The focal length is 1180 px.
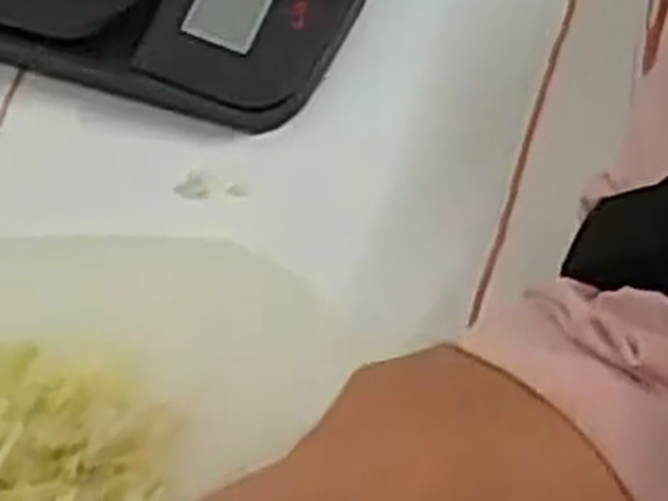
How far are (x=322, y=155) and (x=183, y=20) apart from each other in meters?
0.057

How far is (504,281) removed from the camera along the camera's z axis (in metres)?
0.317

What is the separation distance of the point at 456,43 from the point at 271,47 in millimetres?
59

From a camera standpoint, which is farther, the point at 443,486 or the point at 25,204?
the point at 25,204

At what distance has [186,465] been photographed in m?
0.317

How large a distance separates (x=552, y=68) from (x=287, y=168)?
86 millimetres

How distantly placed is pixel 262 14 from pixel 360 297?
9.1cm

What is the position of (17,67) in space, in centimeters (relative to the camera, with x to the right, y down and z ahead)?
(-9.6, -5.7, 37.3)

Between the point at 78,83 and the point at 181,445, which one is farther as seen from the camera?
the point at 78,83

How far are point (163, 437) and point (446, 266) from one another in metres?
0.091

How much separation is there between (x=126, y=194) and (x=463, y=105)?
0.103 m

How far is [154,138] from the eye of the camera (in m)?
0.359

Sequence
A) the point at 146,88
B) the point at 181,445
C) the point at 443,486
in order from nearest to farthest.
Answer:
the point at 443,486
the point at 181,445
the point at 146,88

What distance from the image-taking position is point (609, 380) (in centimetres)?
24.9

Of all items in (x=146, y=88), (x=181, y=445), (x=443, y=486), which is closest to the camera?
(x=443, y=486)

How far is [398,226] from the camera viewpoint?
0.348 meters

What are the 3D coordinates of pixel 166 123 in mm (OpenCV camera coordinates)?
(-50, -38, 360)

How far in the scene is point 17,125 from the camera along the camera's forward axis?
0.368m

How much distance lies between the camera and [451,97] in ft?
1.186

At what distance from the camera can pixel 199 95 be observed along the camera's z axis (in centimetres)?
34.7

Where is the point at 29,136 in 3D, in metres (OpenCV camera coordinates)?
(-0.090, -0.035, 0.366)

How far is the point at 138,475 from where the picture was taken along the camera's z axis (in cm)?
31.3
